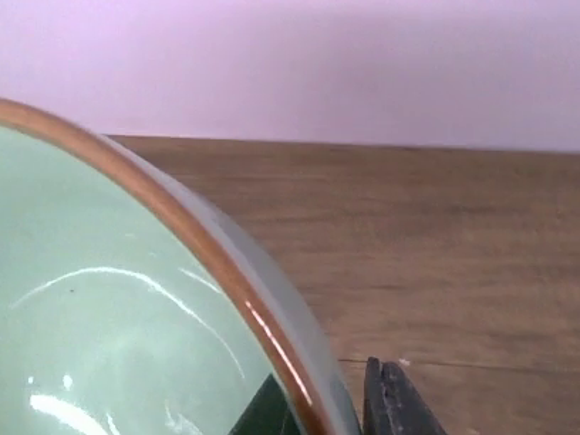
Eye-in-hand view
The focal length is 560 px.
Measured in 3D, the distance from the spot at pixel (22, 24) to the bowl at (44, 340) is 32 centimetres.
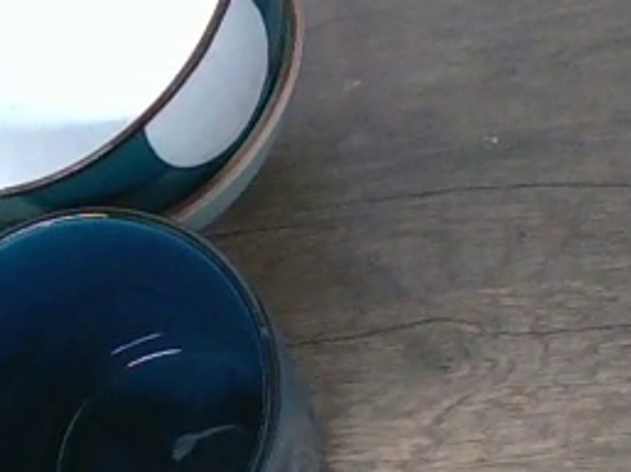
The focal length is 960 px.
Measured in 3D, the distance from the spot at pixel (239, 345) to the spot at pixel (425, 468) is 6 centimetres.
